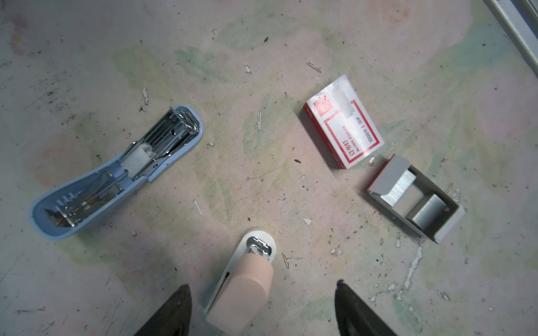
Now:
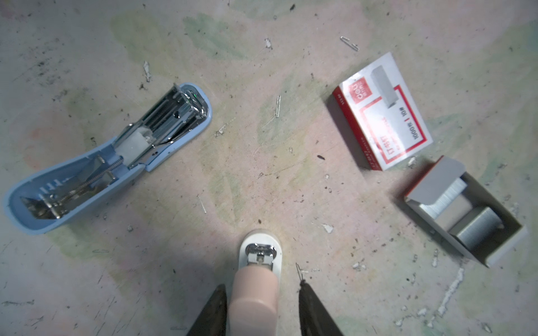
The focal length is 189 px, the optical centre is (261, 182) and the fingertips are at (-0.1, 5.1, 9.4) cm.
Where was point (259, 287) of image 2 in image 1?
[257, 269]
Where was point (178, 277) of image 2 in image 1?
[179, 274]
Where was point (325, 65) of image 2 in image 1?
[296, 85]
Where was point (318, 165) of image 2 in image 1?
[296, 168]
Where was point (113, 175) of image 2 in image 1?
[120, 187]
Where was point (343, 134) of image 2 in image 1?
[314, 140]
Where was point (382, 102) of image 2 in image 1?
[342, 113]
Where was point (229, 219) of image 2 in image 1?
[222, 219]
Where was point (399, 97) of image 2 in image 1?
[355, 109]
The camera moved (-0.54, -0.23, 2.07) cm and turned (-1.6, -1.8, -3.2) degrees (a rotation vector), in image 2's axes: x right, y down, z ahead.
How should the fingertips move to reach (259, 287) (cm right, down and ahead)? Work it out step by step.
In image 1: (257, 269)
Lens distortion: small
With the camera's turn undone = (257, 269) rotated by (1.6, 1.8, 3.2) degrees = (258, 262)
Shift in y = 262 - 287 = -25 px
Pixels from centre = 262 - 182 = 80 px
Depth = (focal length * move down - pixels from centre * move ahead) / shift = (189 * (-0.23) - 80 * 2.07) / (-25) = (-43.47 - 165.6) / (-25) = -209.07 / (-25) = 8.4 cm
Right of the camera ~ -0.1 cm
Down from the camera ~ 4.3 cm
Offset = (right, down, depth) - fingertips = (-0.1, 4.3, 8.4) - (-0.1, 5.1, 9.4) = (0.0, -0.8, -1.0) cm
Between the fingers? maybe
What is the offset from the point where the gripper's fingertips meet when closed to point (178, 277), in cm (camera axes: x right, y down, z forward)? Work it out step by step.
In image 1: (179, 274)
Lens distortion: small
With the camera's turn undone = (179, 274) rotated by (1.6, 1.8, 3.2) degrees = (182, 262)
Shift in y = 262 - 277 = -15 px
Pixels from centre = 262 - 182 = 80 px
Depth = (focal length * move down - pixels from centre * move ahead) / shift = (189 * (-0.23) - 80 * 2.07) / (-15) = (-43.47 - 165.6) / (-15) = -209.07 / (-15) = 13.9 cm
Right of the camera ~ -6.1 cm
Down from the camera ~ 6.5 cm
Offset = (right, down, depth) - fingertips = (-6.1, 6.5, 13.9) - (-0.1, 5.1, 9.4) = (-6.0, 1.4, 4.5) cm
Between the fingers? no
